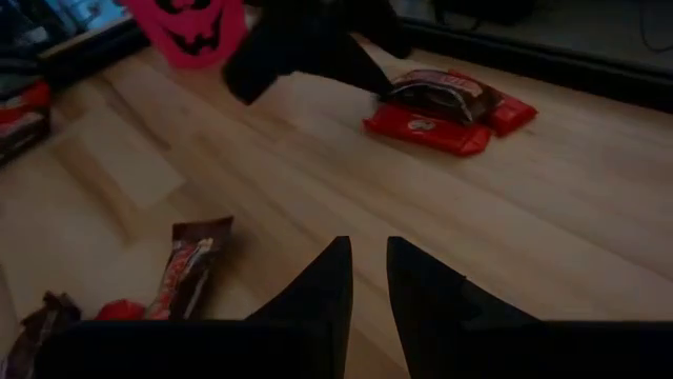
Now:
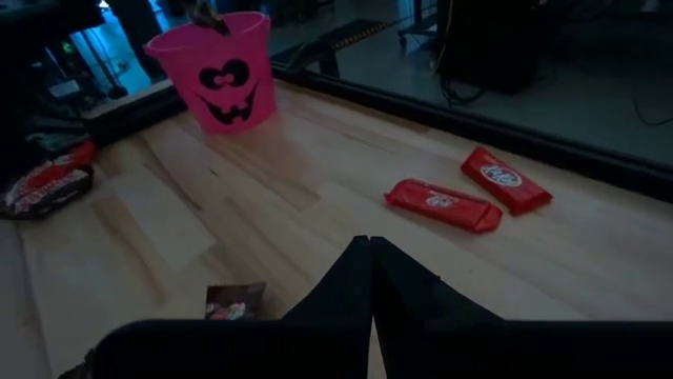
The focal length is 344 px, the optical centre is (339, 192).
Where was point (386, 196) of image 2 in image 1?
[365, 122]
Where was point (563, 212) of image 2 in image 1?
[555, 130]
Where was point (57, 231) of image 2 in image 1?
[17, 178]
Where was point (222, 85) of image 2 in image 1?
[182, 9]
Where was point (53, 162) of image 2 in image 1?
[3, 106]
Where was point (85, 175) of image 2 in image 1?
[40, 117]
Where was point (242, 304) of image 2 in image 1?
[210, 240]
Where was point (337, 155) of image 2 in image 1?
[313, 83]
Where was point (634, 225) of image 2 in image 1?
[632, 140]
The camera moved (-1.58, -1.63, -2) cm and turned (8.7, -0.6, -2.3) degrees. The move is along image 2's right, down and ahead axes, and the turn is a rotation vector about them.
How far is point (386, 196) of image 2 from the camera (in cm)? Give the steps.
Same point in image 1: (365, 122)
Lens distortion: small
Corrected for the turn = (365, 122) rotated by (-8.7, 0.6, 2.3) degrees = (370, 176)
Disparity in y = 176 - 196 = -20 px
Pixels from centre = 176 - 192 = -16 px
Depth = (focal length × move down - pixels from centre × move ahead) / disparity = (344 × (-1.63) - (-16) × (-2)) / (-20) = (-560.72 - 32) / (-20) = -592.72 / (-20) = 29.6 cm
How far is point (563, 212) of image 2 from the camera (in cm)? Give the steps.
Same point in image 1: (555, 130)
Lens distortion: small
Corrected for the turn = (555, 130) rotated by (-8.7, 0.6, 2.3) degrees = (558, 191)
Disparity in y = 191 - 212 = -21 px
Pixels from centre = 191 - 192 = -1 px
Depth = (focal length × move down - pixels from centre × move ahead) / disparity = (344 × (-1.63) - (-1) × (-2)) / (-21) = (-560.72 - 2) / (-21) = -562.72 / (-21) = 26.8 cm
